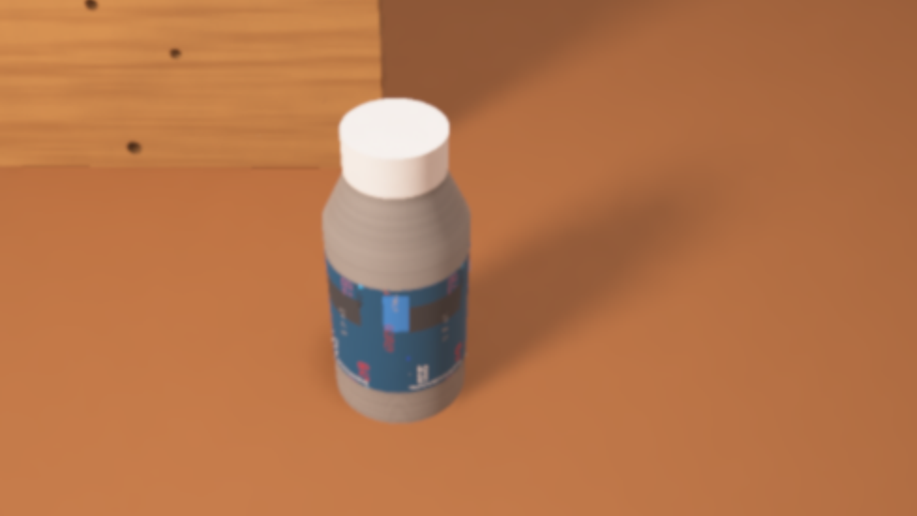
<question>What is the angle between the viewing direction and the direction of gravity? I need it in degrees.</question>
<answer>about 50 degrees</answer>
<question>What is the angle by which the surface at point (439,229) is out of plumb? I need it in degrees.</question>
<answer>about 25 degrees</answer>
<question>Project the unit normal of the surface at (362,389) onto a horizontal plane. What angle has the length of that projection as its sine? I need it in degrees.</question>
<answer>about 89 degrees</answer>
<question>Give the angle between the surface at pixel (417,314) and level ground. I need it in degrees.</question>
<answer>about 90 degrees</answer>
